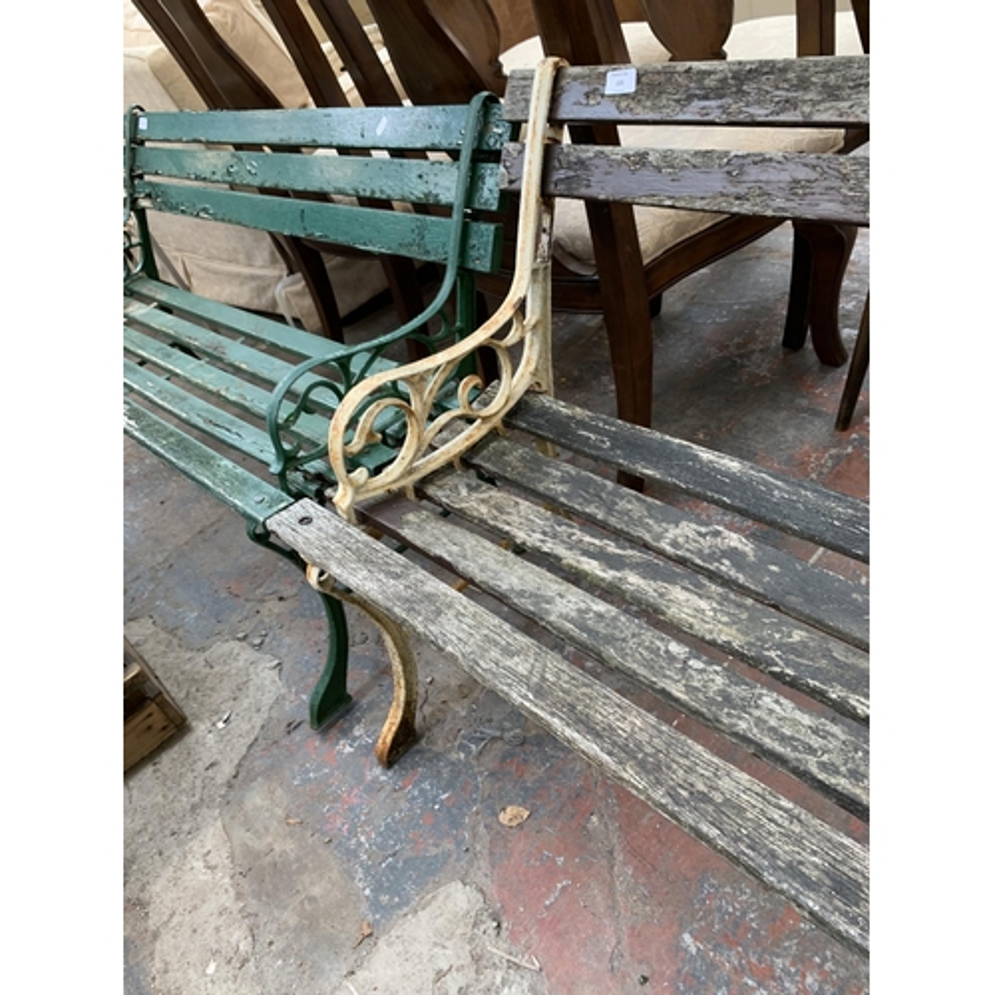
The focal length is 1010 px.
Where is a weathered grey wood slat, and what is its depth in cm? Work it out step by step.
Location: (601, 727)
Edge pixels: (285, 512), (864, 906)
Size in pixels = sqrt((864 - 285)^2 + (906 - 512)^2) = 700 px
Real size ≈ 79.9 cm
Depth = focal length * real size / size in pixels = 1010 * 79.9 / 700 = 115.3 cm
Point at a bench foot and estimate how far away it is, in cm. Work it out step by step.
Location: (398, 665)
Edge pixels: (317, 568), (412, 745)
Size in pixels = sqrt((412 - 317)^2 + (745 - 568)^2) = 201 px
Real size ≈ 33.7 cm
Depth = focal length * real size / size in pixels = 1010 * 33.7 / 201 = 169.3 cm
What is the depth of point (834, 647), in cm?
122.2
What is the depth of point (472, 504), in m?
1.54
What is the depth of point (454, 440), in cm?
163.0
